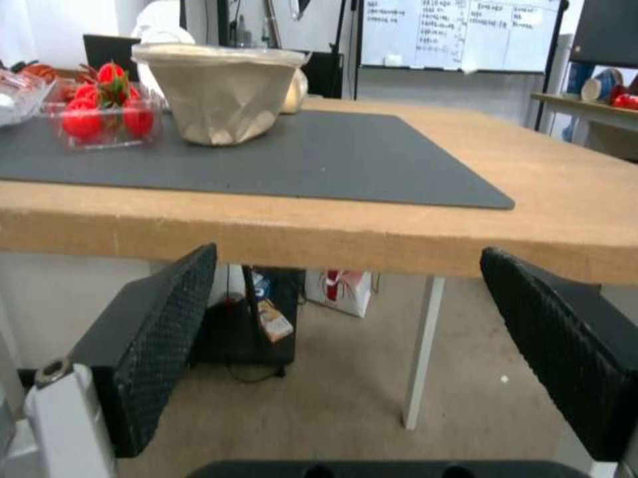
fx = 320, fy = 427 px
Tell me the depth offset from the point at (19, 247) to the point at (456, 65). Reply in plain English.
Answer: Estimated 2.25 m.
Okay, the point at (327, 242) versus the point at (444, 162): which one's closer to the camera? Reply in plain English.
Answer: Should be the point at (327, 242).
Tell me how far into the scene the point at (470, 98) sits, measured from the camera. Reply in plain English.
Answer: About 2.78 m.
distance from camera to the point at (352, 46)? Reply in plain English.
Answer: It's 2.52 m away.
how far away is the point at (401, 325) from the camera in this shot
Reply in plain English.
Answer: 1.40 m, roughly.
